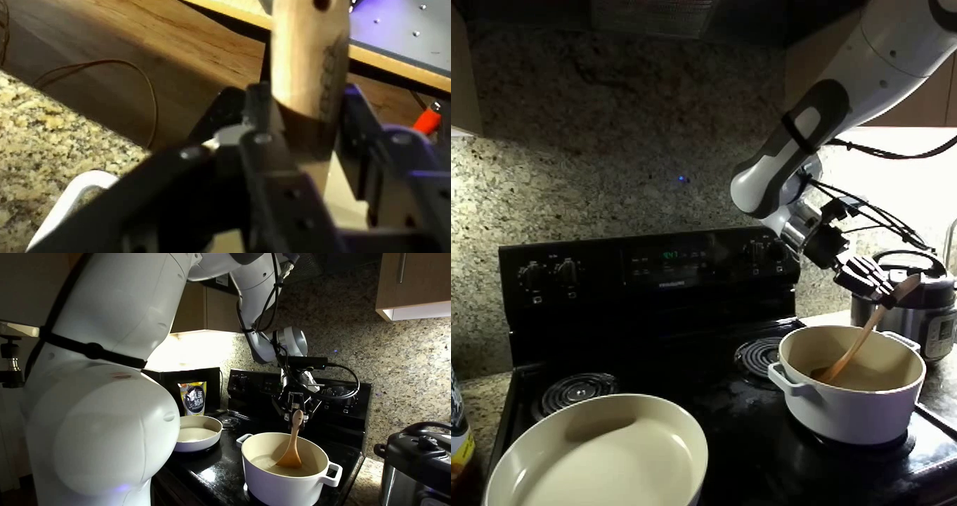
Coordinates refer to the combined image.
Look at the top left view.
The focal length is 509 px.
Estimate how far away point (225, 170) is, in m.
0.123
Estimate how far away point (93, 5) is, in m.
1.728
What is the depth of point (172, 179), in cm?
11.0
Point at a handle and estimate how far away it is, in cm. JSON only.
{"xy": [310, 32], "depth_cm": 14.2}
